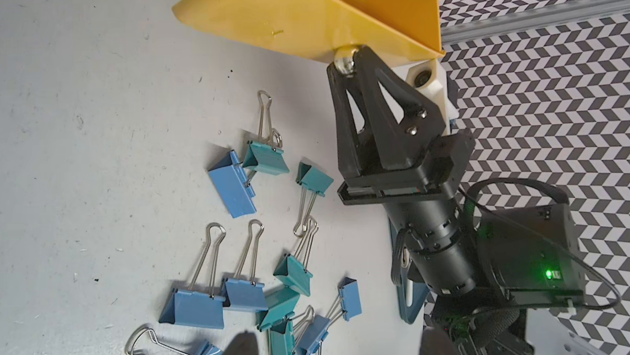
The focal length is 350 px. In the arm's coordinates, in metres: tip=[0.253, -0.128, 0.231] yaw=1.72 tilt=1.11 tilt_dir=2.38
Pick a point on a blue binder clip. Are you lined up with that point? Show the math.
Blue binder clip: at (193, 307)
Where the gripper would land if lowered vertically: (19, 254)
Offset right in the image ≈ 0.114 m
Offset up in the image ≈ -0.057 m
Image right, in the arm's axes = (cos(yaw), sin(yaw)) = (cos(1.72), sin(1.72)) = (-0.149, 0.989)
Image up, in the arm's axes = (-sin(yaw), cos(yaw)) = (-0.989, -0.149)
Move = offset right · image right + offset up · image up = 0.114 · (-0.149, 0.989) + (-0.057) · (-0.989, -0.149) = (0.039, 0.121) m
New position = tip + move = (0.253, -0.128) + (0.039, 0.121) = (0.292, -0.007) m
Length of the move = √(0.039² + 0.121²) = 0.127 m
Lined up (within 0.02 m)? 0.127 ≥ 0.02, so no
